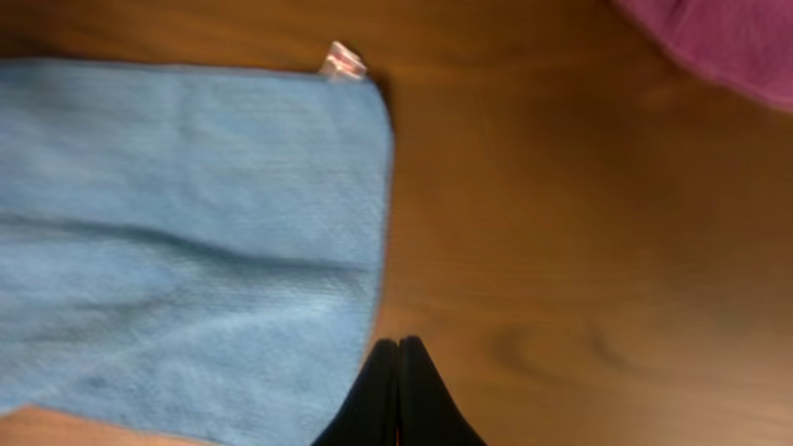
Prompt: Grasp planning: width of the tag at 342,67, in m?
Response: 0.030 metres.

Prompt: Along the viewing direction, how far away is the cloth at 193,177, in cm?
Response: 29.5 centimetres.

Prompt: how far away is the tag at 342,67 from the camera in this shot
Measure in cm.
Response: 29.9 centimetres.

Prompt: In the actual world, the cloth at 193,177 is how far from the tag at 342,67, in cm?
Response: 13.7 centimetres.

